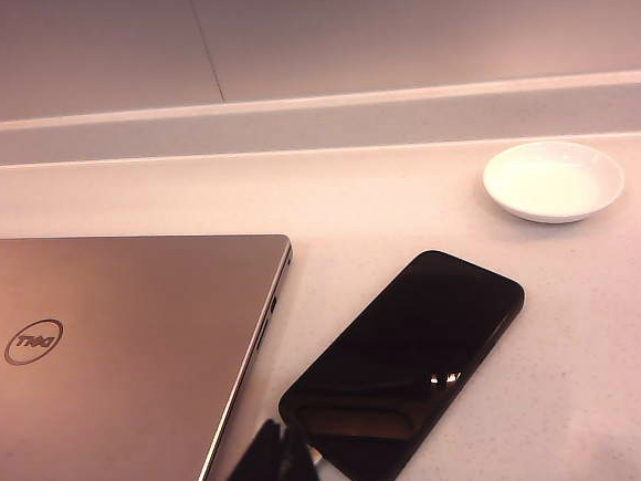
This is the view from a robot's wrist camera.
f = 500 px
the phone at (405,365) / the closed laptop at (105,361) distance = 195 mm.
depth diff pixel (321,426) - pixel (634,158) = -146 mm.
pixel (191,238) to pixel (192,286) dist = 60 mm.
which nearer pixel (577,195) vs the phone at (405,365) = The phone at (405,365).
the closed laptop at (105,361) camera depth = 334 mm.
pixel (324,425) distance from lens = 284 mm.
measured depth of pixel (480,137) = 493 mm.
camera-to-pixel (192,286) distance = 375 mm.
